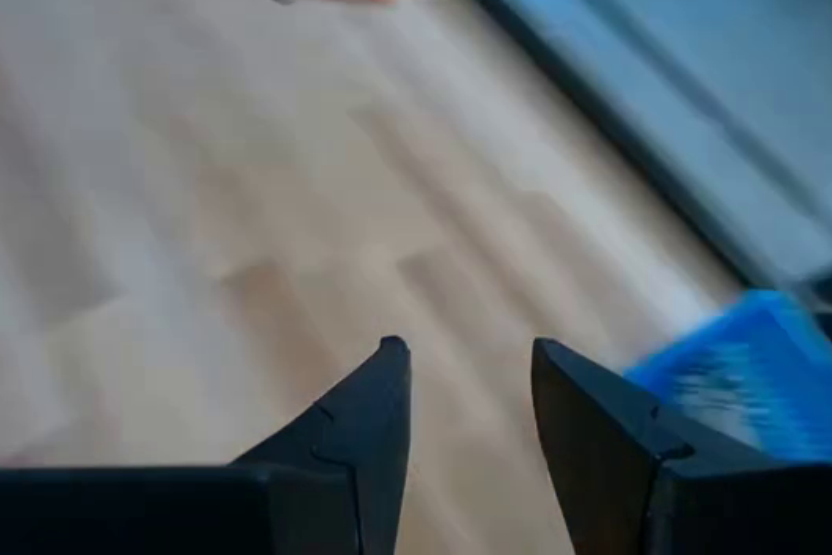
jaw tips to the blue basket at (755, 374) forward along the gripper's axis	155 millimeters
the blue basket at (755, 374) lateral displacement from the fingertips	174 millimeters to the right
